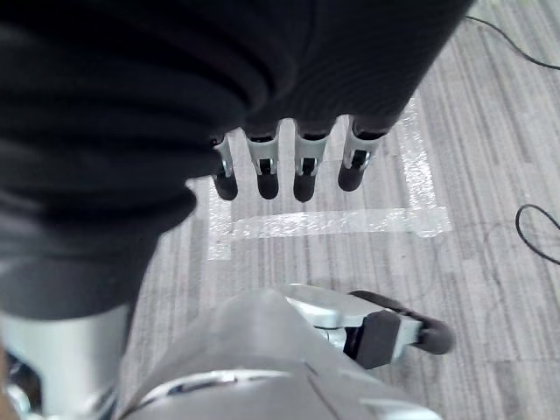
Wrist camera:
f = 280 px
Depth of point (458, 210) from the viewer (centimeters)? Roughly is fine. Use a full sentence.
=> The distance between the lens and point (458, 210) is 64 centimeters.
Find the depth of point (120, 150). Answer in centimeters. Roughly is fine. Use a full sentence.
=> The depth of point (120, 150) is 6 centimeters.
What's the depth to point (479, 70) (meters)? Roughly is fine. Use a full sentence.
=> Point (479, 70) lies at roughly 0.73 meters from the camera.
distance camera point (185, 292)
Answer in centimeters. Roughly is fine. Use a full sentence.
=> Point (185, 292) has a depth from the camera of 66 centimeters.
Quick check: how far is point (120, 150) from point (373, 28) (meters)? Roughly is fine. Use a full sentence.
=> The distance separating point (120, 150) and point (373, 28) is roughly 0.06 meters.
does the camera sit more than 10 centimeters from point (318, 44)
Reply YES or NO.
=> NO.
